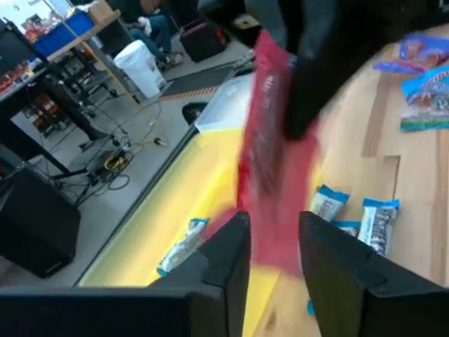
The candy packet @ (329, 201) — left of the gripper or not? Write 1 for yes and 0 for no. 0
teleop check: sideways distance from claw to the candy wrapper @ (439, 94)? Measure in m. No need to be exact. 0.21 m right
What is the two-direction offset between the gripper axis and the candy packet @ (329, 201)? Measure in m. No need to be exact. 0.07 m right and 0.08 m down
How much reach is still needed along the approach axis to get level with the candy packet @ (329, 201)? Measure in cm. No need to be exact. 18 cm
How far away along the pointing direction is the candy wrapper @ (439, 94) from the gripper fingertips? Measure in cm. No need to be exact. 26 cm
